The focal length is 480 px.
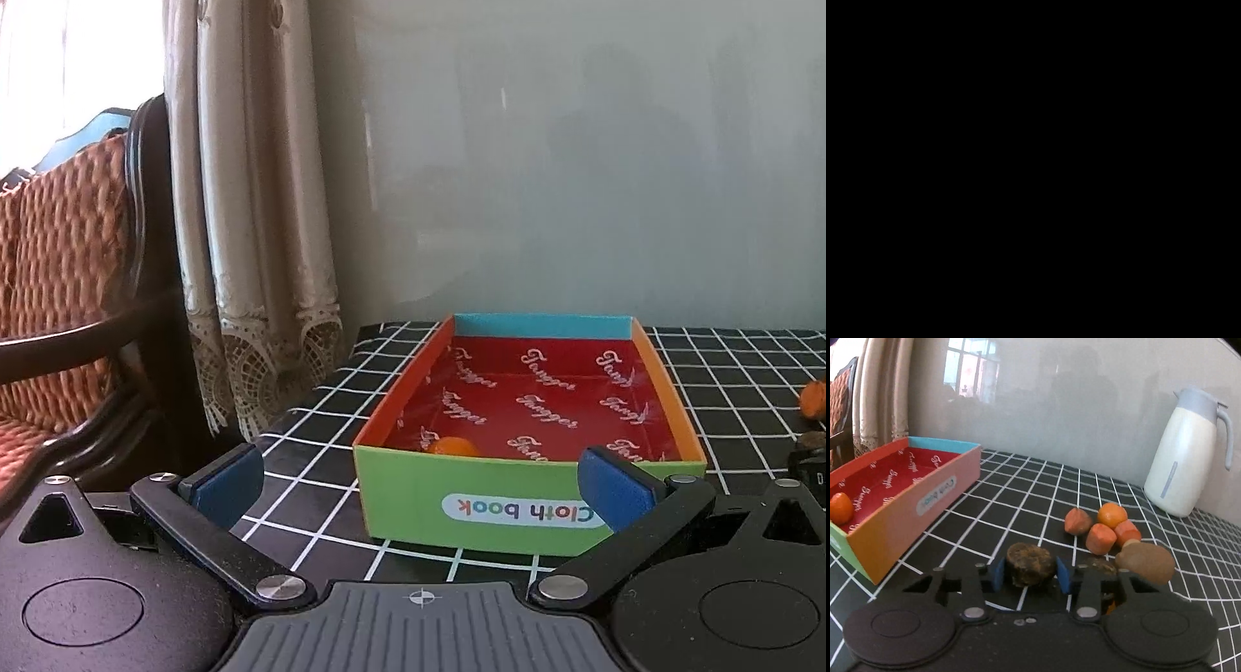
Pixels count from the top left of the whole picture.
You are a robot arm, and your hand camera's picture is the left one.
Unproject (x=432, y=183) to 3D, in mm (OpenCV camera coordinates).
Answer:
(25, -195, 594)

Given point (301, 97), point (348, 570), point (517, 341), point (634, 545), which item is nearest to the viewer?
point (634, 545)

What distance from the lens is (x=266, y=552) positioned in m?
0.224

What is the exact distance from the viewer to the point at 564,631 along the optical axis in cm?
5.1

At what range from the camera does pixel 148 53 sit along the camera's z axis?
77.8 cm

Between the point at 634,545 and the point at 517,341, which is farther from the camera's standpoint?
the point at 517,341

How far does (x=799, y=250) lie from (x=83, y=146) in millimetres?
1150

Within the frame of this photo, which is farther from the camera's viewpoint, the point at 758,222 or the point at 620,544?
the point at 758,222

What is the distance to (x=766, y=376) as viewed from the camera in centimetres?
36.1

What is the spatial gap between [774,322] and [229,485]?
0.628 metres

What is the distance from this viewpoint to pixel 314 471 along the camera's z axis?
0.976ft

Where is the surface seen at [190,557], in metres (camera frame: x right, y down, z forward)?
(-0.037, 0.037, 0.068)

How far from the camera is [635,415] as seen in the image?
32.5 centimetres

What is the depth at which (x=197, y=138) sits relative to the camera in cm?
51.6

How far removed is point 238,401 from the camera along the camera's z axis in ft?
1.927

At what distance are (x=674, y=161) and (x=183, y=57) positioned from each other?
0.619 meters

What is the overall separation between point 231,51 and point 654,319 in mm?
621

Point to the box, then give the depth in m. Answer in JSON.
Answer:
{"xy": [526, 510], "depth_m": 0.198}
